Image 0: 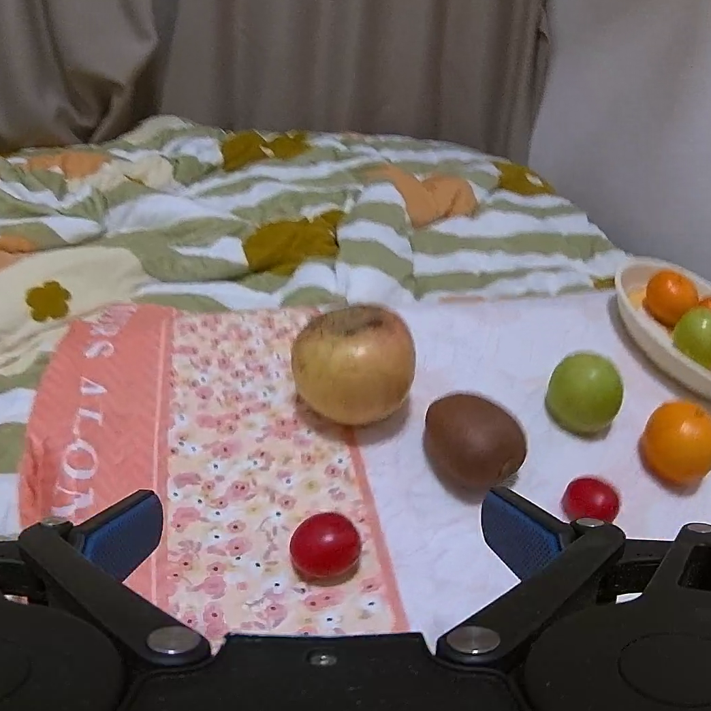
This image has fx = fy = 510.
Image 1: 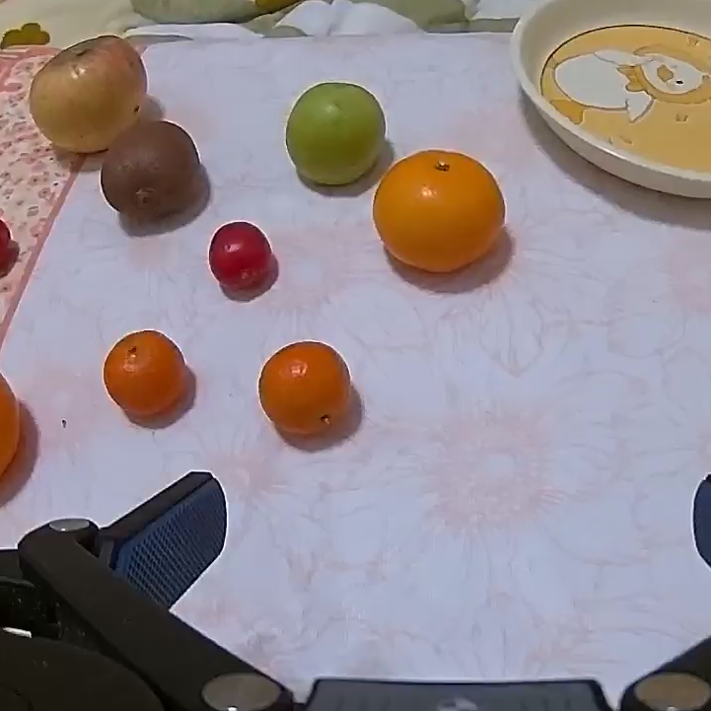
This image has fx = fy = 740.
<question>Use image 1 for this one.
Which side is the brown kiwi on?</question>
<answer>Left</answer>
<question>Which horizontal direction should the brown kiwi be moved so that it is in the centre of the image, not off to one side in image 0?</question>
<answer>Left</answer>
